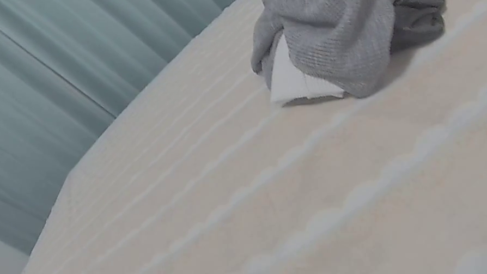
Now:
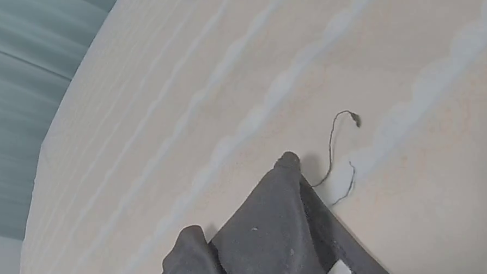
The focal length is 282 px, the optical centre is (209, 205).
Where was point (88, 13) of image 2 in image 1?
[147, 57]
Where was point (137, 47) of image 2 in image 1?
[191, 129]
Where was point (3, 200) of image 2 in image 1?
[18, 211]
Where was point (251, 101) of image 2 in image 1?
out of view
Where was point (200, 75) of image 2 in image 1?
[268, 230]
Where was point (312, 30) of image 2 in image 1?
[440, 259]
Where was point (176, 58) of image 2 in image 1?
[237, 179]
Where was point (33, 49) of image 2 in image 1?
[85, 77]
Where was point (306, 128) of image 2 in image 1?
out of view
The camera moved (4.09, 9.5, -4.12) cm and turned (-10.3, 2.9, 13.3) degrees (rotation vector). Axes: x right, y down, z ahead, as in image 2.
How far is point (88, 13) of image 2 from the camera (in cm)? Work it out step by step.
Same point in image 1: (147, 57)
Lens distortion: too large to triangulate
Depth: about 115.1 cm
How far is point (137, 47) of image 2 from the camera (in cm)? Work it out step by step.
Same point in image 1: (191, 129)
Lens distortion: too large to triangulate
Depth: about 45.0 cm
